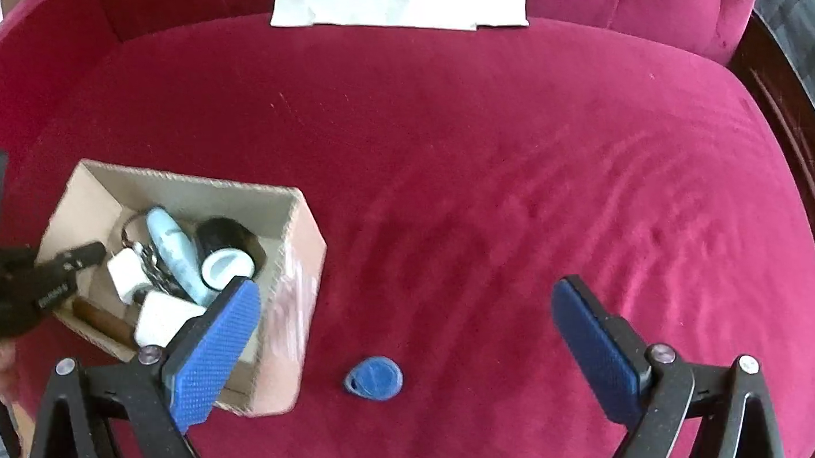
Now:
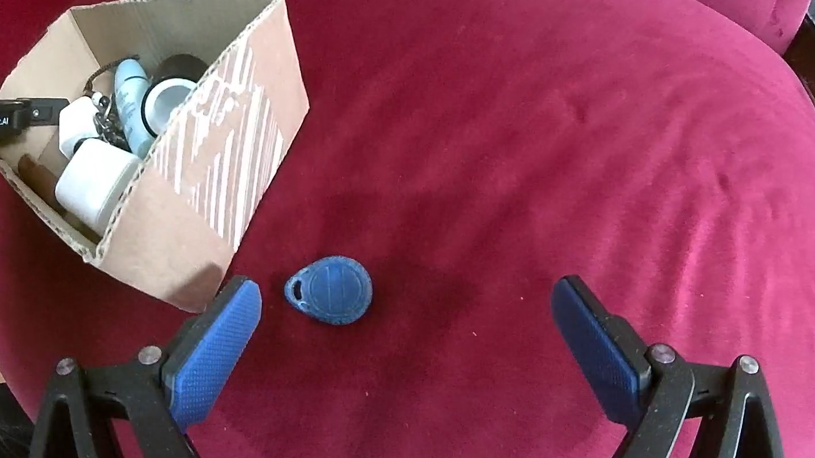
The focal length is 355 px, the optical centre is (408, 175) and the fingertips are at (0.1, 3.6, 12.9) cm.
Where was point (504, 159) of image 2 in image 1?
[477, 265]
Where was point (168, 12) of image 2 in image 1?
[196, 189]
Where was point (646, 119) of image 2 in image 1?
[589, 200]
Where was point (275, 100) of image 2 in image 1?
[309, 262]
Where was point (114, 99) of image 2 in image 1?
[157, 250]
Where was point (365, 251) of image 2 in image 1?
[391, 348]
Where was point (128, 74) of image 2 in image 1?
[164, 228]
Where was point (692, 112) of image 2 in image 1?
[631, 178]
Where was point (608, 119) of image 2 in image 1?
[556, 210]
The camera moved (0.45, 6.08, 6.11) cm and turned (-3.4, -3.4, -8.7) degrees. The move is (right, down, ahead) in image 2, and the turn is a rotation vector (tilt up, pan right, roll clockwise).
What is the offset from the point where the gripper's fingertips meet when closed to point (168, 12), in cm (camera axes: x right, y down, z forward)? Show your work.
Match in image 1: (196, 189)
Lens distortion: too large to triangulate
Depth by eye ≈ 13.7 cm
Right of the camera ≈ -12.3 cm
Down from the camera ≈ -8.4 cm
Offset = (right, down, depth) − fingertips = (-12.3, -8.4, 13.7) − (0.1, 3.6, 12.9) = (-12.4, -12.0, 0.8) cm
Between the fingers? no
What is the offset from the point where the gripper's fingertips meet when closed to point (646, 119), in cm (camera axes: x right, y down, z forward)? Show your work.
Match in image 1: (589, 200)
Lens distortion: too large to triangulate
Depth by eye ≈ 17.7 cm
Right of the camera ≈ 14.3 cm
Down from the camera ≈ -3.4 cm
Offset = (right, down, depth) − fingertips = (14.3, -3.4, 17.7) − (0.1, 3.6, 12.9) = (14.2, -7.0, 4.8) cm
Between the fingers? no
